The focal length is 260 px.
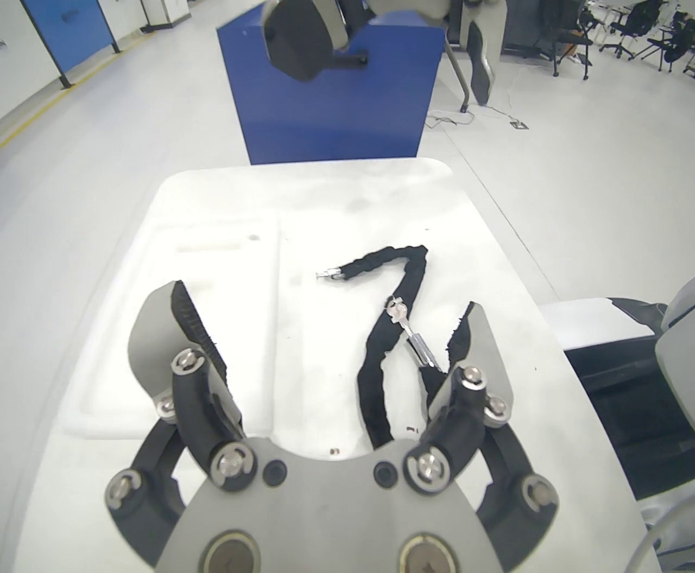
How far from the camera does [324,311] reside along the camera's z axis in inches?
13.55

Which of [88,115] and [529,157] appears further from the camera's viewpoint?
[88,115]

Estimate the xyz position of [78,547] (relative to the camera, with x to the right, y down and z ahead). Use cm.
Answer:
(-22.9, 23.1, 19.7)

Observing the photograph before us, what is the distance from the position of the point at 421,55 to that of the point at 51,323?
1.56 meters

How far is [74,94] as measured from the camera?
2572 mm

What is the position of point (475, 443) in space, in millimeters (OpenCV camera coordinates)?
(39, 41, 68)

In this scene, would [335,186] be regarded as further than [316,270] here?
Yes

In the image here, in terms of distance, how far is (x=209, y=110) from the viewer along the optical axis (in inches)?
83.78

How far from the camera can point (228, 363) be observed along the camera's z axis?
271 millimetres

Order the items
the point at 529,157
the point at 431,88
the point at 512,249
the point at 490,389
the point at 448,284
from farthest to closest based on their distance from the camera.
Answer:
the point at 529,157, the point at 512,249, the point at 431,88, the point at 448,284, the point at 490,389

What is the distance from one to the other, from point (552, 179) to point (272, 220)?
6.702 feet

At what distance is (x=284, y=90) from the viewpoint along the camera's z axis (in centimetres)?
50.8

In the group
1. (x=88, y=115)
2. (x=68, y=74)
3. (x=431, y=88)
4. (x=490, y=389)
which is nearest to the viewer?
(x=490, y=389)

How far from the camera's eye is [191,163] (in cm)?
167.3

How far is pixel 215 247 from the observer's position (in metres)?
0.37

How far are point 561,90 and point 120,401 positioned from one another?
13.578 ft

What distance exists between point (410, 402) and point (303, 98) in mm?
581

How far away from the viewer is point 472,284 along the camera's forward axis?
367 millimetres

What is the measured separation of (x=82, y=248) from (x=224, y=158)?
98.0 centimetres

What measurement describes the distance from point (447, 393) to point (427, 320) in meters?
0.27

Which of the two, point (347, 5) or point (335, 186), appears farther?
point (335, 186)

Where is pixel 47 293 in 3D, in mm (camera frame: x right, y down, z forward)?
(-1299, 10, 1097)

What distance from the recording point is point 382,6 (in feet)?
0.50
